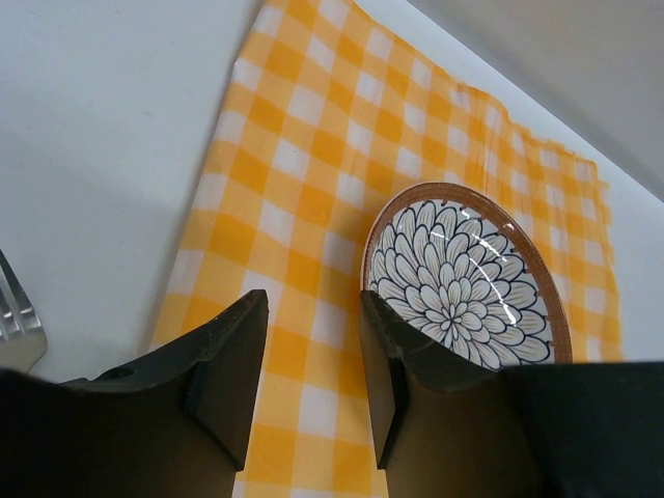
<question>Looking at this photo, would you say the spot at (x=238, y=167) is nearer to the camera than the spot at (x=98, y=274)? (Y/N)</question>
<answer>N</answer>
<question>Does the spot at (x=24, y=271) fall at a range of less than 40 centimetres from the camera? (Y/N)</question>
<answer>Y</answer>
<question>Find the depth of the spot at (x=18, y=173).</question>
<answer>20.0 centimetres</answer>
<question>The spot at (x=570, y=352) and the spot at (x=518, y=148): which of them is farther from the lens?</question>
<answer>the spot at (x=518, y=148)</answer>
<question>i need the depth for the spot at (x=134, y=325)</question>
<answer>20.5 centimetres</answer>
